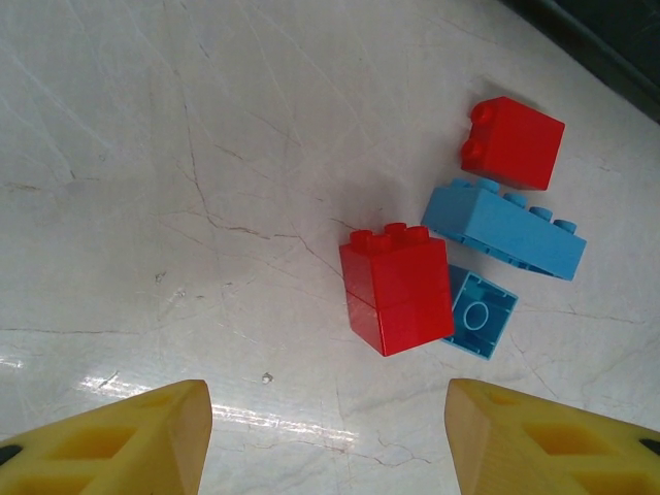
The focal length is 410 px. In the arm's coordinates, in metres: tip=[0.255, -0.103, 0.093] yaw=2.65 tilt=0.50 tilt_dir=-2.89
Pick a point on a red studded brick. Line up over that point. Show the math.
Red studded brick: at (397, 294)
Going straight down, the gripper lands at: (255, 314)
Error right in the picture ≈ 0.045 m
Error up in the picture ≈ 0.012 m
Picture right, in the arm's axes = (cos(yaw), sin(yaw)) = (cos(2.65), sin(2.65)) = (-0.882, 0.472)
Picture up, in the arm's axes = (-sin(yaw), cos(yaw)) = (-0.472, -0.882)
Move = error right × picture right + error up × picture up = 0.045 × (-0.882, 0.472) + 0.012 × (-0.472, -0.882) = (-0.045, 0.011) m
Goal = tip + move = (0.255, -0.103) + (-0.045, 0.011) = (0.210, -0.092) m
Distance to move = √((-0.045)² + 0.011²) = 0.046 m
Already lined up (within 0.02 m)? 0.046 ≥ 0.02, so no
